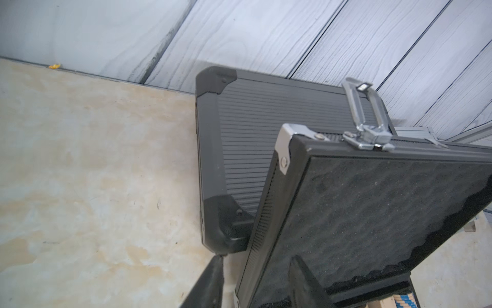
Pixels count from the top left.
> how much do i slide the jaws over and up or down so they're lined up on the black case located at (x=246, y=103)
0.004 meters to the left / 0.053 meters up
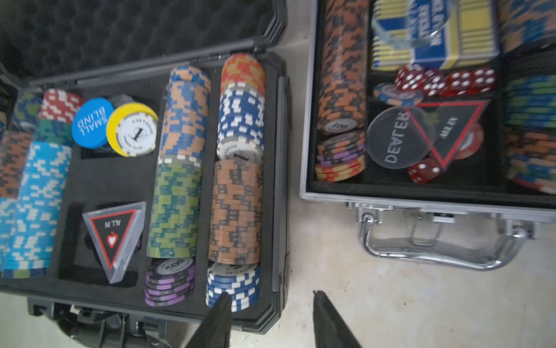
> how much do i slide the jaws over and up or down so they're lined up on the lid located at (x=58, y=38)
0.241 meters to the left / 0.123 meters up
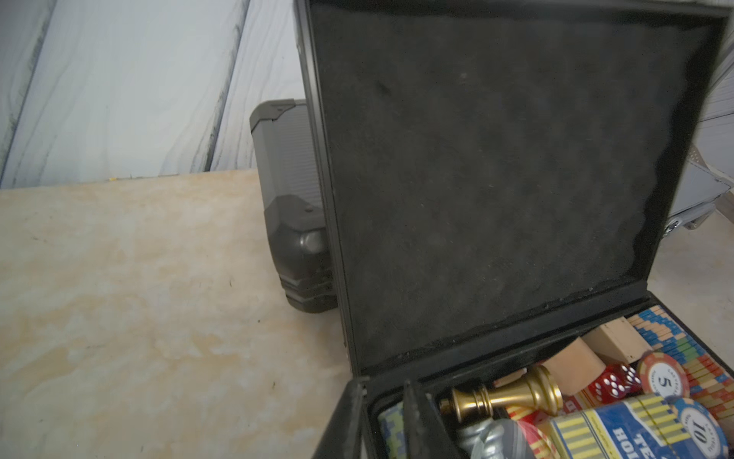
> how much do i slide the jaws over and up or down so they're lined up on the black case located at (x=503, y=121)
0.076 meters to the right / 0.078 meters up
